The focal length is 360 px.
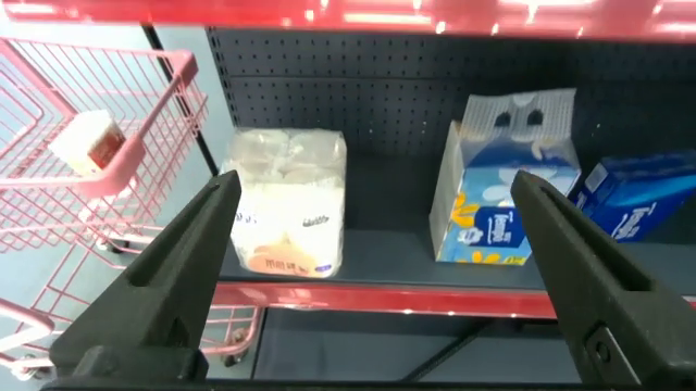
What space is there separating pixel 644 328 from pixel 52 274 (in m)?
1.48

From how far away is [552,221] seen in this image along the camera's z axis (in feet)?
0.34

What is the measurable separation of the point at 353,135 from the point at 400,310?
0.34m

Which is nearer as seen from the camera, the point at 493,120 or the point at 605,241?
the point at 605,241

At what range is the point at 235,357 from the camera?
3.070 feet

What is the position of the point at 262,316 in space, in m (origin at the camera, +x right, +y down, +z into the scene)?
(-0.227, 0.325, 0.964)

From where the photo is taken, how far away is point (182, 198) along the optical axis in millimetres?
1360

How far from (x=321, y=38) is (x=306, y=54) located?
0.04 m

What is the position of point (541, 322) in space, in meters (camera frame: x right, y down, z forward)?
(0.509, 0.331, 0.936)

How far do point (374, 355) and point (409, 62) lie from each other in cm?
68.4

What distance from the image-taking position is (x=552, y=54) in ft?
1.85

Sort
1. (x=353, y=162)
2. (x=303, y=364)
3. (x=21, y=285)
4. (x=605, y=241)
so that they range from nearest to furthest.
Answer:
(x=605, y=241), (x=353, y=162), (x=303, y=364), (x=21, y=285)

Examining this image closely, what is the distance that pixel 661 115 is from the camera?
627mm

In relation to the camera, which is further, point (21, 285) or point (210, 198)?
point (21, 285)

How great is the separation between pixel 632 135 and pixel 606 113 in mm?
81

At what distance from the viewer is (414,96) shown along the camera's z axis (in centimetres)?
62.9

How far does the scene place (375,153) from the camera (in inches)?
28.52

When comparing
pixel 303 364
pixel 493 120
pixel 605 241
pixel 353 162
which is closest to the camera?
pixel 605 241

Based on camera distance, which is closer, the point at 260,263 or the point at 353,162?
the point at 260,263

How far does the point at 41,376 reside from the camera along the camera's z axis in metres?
0.95

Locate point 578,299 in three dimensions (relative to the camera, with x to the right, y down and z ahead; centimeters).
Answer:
(5.9, 2.6, 9.1)

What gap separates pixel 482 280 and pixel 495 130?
0.772ft

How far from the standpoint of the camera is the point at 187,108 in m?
0.62
